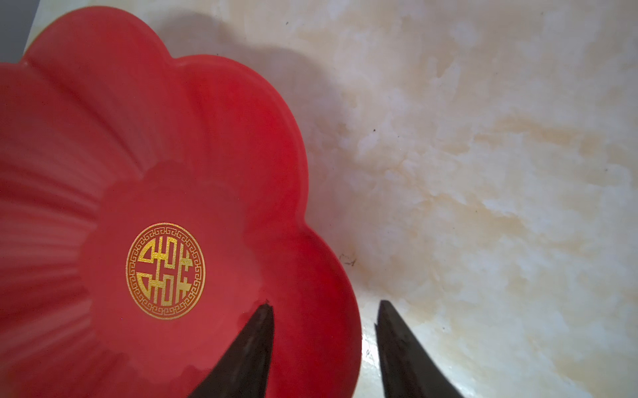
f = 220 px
(1) How far apart, point to point, are the surface at <206, 132> and the surface at <179, 295> (millimeters)? No need to be exact.
Solution: 102 millimetres.
(2) Is the camera closer to the surface at <179, 295> than to the surface at <180, 123>?
Solution: No.
(3) Estimate the real-world distance between the surface at <338, 57> and the surface at <513, 46>. In millimeters, please. No need to be exact.
Solution: 94 millimetres.
